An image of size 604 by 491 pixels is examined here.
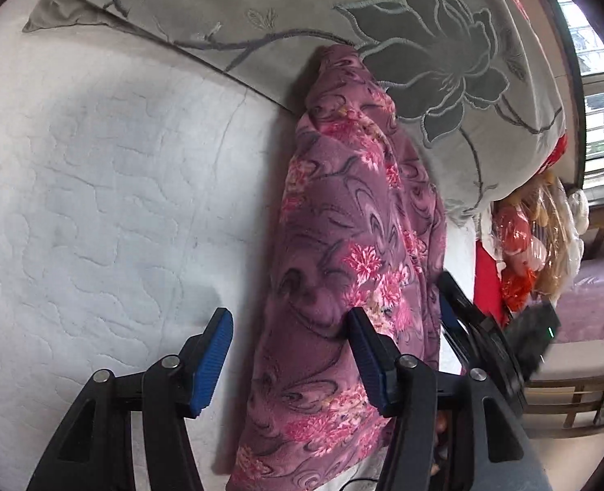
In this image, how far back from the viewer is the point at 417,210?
19.4 centimetres

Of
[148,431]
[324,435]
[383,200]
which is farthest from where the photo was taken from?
[383,200]

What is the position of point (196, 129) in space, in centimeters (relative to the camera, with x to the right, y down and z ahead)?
(-7.2, -8.0, 14.7)

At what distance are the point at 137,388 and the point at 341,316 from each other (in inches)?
3.54

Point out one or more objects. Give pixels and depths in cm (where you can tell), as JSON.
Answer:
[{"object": "grey pillow", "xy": [444, 63]}, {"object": "purple floral garment", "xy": [355, 267], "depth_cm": 11.8}, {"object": "white mattress cover", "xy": [111, 193]}]

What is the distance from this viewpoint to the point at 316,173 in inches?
5.18

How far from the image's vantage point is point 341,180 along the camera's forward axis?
0.423ft

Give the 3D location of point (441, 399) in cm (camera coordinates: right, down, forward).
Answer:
(4.6, 5.0, 6.1)

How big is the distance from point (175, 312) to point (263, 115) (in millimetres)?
158

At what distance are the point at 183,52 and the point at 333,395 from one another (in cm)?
25.7

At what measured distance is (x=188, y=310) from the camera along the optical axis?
13.1 cm

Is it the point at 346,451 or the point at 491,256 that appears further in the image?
the point at 491,256

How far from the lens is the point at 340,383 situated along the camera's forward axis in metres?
0.105

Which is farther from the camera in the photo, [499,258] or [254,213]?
[499,258]

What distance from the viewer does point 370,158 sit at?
0.469 feet

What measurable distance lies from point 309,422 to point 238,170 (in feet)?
0.522

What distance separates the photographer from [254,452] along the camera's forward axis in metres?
0.099

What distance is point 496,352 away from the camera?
10.7cm
